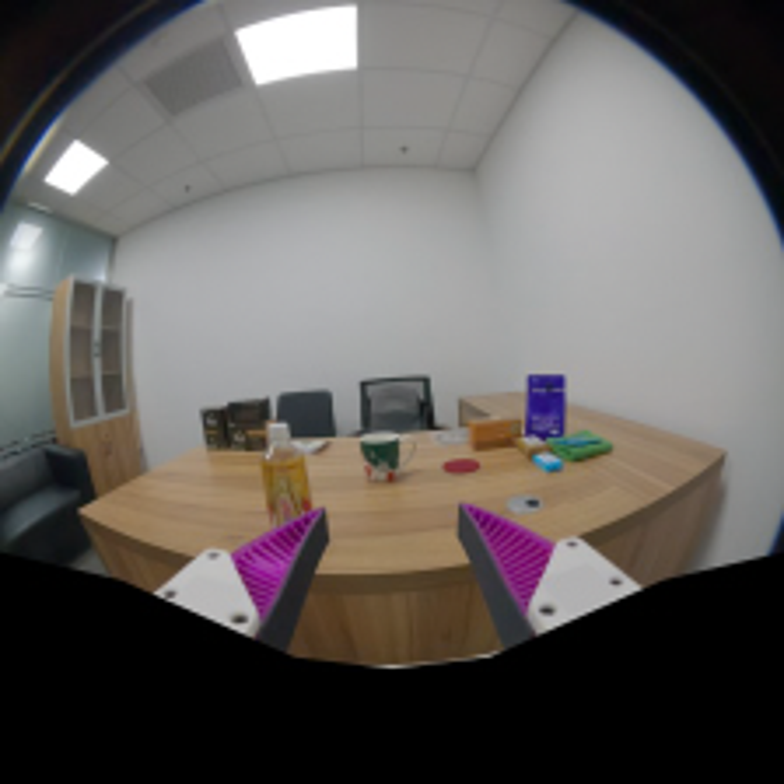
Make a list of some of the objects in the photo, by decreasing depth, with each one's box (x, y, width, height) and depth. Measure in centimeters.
1. black office chair: [276, 388, 60, 50], 189.5 cm
2. black office chair: [360, 374, 78, 56], 168.9 cm
3. black box: [200, 406, 28, 42], 90.5 cm
4. black box: [228, 399, 42, 53], 90.2 cm
5. orange-brown box: [469, 420, 53, 32], 81.0 cm
6. purple box: [525, 374, 42, 67], 80.6 cm
7. green mug: [360, 430, 56, 53], 63.2 cm
8. yellow drink bottle: [262, 424, 50, 104], 37.6 cm

